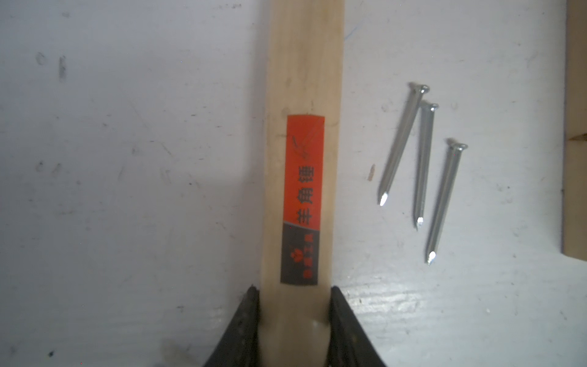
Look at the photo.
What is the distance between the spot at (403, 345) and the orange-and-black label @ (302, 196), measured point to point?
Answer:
It comes to 92 mm.
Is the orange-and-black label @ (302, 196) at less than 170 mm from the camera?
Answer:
Yes.
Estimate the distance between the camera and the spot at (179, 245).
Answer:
That's 100 mm.
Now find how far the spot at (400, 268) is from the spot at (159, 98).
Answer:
They're about 144 mm apart.
